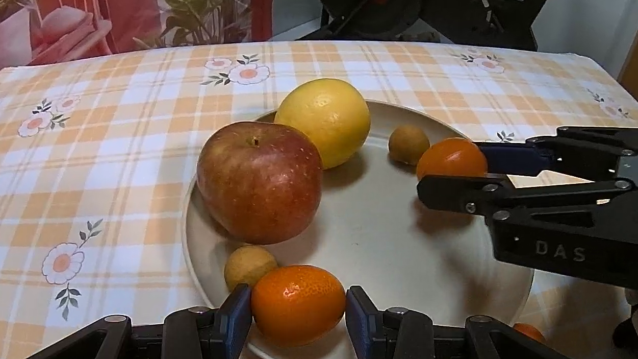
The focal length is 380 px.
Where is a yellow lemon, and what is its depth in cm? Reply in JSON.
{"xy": [323, 120], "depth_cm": 21.5}
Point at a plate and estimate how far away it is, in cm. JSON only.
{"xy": [370, 245], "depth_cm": 21.2}
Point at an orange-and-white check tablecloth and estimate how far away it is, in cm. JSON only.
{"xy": [100, 143], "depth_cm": 27.5}
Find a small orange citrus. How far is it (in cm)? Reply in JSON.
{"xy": [297, 303], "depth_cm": 14.1}
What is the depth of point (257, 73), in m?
0.341
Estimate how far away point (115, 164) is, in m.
0.259
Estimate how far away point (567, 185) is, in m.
0.133
